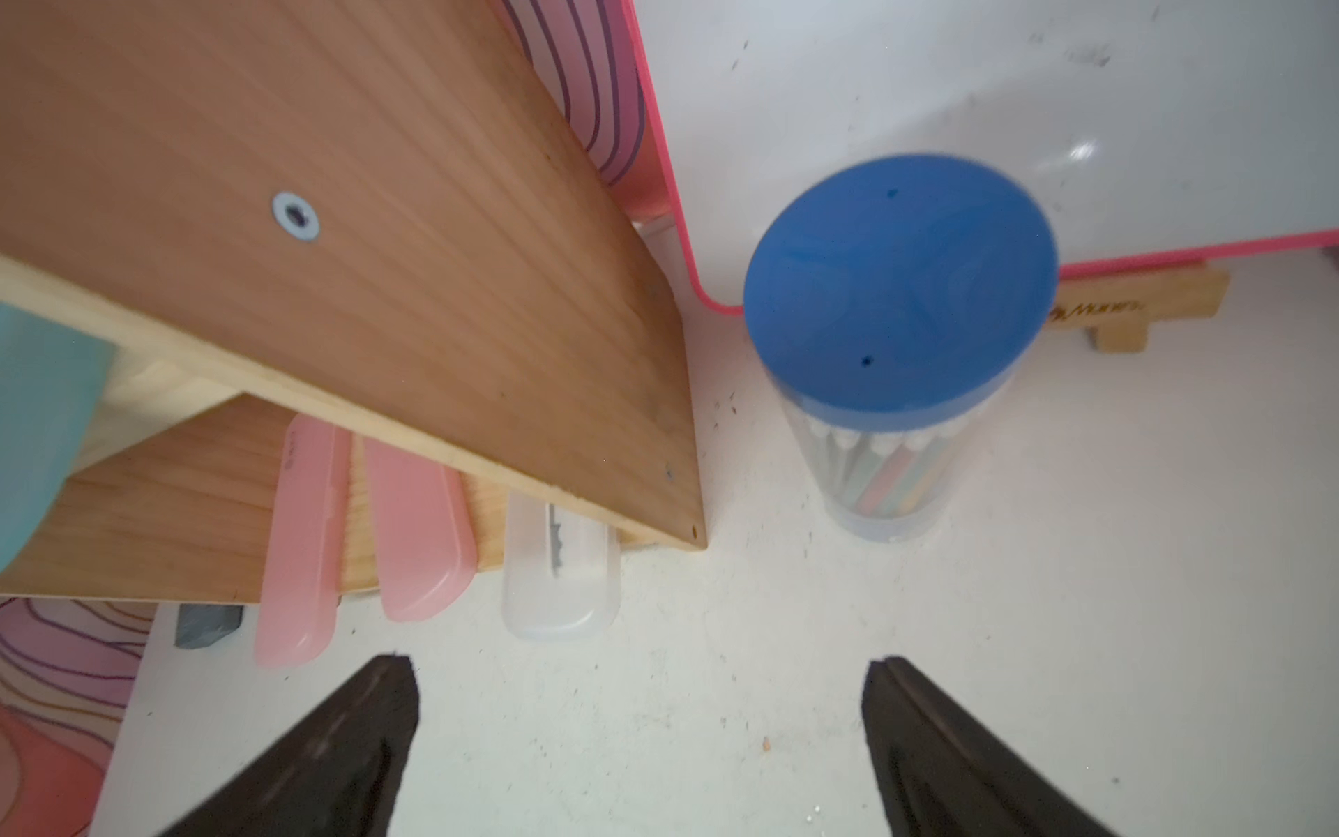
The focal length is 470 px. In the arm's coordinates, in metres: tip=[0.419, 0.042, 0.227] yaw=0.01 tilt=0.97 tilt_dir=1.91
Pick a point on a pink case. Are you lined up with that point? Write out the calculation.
Pink case: at (415, 492)
Where the gripper would land if lowered vertically: (806, 665)
Gap right in the picture ≈ -0.259 m
Gap up in the picture ≈ 0.106 m
Picture right, in the arm's axes = (cos(yaw), sin(yaw)) = (cos(0.01), sin(0.01)) = (1.000, 0.010)
Picture up, in the arm's axes = (-sin(yaw), cos(yaw)) = (-0.010, 1.000)
Move = gap right · picture right + gap up · picture up = -0.259 · (1.000, 0.010) + 0.106 · (-0.010, 1.000) = (-0.260, 0.103) m
Target = tip + move = (0.419, 0.042) + (-0.260, 0.103) = (0.159, 0.145) m
Length of the move = √((-0.260)² + 0.103²) = 0.280 m
Lined up (within 0.02 m)? 0.280 ≥ 0.02, so no
